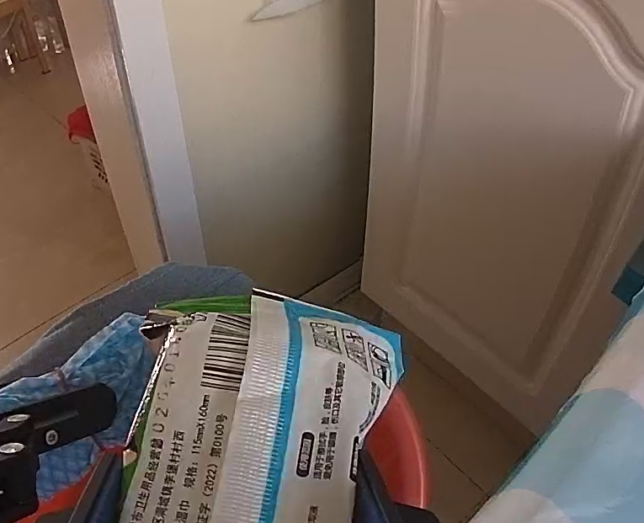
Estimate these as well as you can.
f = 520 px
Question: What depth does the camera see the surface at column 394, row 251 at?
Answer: From the viewpoint of this photo, the surface at column 394, row 251 is 0.752 meters away.

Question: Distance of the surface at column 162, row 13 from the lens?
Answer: The distance between the lens and the surface at column 162, row 13 is 0.451 meters.

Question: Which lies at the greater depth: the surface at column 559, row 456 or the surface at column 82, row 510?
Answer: As for the surface at column 559, row 456 and the surface at column 82, row 510, the farther away is the surface at column 559, row 456.

